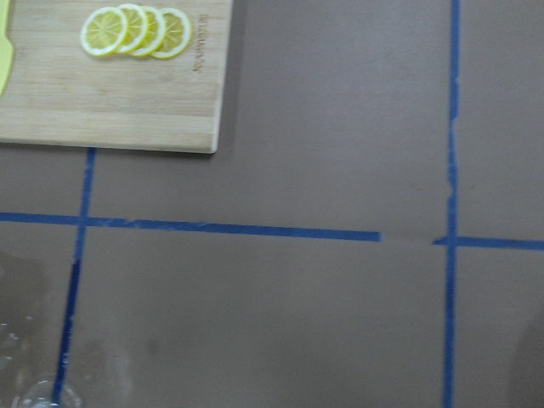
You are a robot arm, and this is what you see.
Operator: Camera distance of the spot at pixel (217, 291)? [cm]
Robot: 41.5 centimeters
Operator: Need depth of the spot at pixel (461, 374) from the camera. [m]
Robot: 0.389 meters
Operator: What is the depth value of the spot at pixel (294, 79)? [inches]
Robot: 17.5 inches
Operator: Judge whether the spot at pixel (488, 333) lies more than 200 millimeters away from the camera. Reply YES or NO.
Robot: YES
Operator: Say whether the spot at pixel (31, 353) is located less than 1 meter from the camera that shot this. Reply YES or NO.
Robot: YES
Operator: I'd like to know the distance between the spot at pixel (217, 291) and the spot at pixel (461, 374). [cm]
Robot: 25.9 centimeters
